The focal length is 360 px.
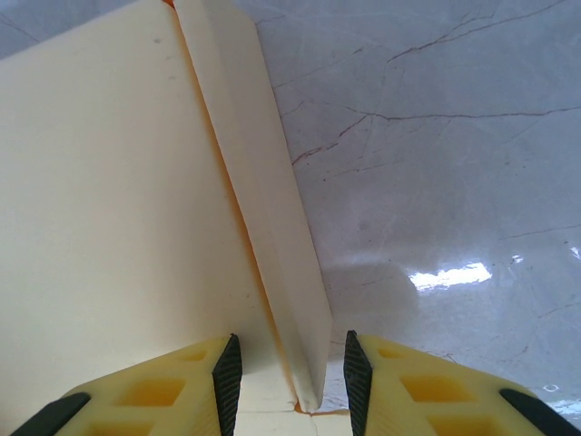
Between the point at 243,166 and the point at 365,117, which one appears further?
the point at 365,117

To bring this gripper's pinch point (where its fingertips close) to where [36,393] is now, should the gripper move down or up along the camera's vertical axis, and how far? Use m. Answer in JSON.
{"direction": "down", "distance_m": 0.024}

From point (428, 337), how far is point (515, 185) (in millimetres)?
57

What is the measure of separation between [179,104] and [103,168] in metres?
0.03

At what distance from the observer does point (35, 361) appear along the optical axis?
0.11 meters

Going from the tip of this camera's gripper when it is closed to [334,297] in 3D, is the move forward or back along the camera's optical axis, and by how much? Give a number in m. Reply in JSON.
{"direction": "forward", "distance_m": 0.034}

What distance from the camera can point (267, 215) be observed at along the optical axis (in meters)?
0.09

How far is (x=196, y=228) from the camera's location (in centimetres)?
8.7

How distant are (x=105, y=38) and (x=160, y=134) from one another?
2.4 cm

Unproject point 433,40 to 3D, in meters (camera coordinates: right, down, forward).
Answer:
(0.039, -0.047, 0.093)

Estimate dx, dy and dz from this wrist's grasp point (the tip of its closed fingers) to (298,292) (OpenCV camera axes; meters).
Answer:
(0.002, -0.015, 0.004)

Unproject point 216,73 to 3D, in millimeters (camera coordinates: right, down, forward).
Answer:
(-15, -32, 77)

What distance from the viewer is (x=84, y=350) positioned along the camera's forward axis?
0.11 metres

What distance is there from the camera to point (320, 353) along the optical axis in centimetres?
10.5

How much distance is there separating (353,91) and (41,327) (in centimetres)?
11.7

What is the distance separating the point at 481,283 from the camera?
0.11 metres

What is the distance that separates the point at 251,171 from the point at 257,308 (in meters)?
0.03

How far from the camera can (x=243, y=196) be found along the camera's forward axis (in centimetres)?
8.3

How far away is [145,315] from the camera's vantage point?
0.319 feet

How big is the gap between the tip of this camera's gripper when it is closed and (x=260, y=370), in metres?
0.009

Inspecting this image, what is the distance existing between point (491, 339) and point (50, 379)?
0.15m

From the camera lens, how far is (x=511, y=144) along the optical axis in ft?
0.32

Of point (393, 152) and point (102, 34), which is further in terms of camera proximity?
point (393, 152)

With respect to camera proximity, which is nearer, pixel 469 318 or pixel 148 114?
pixel 148 114

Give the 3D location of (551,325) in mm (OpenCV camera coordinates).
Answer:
(83, 33, 111)
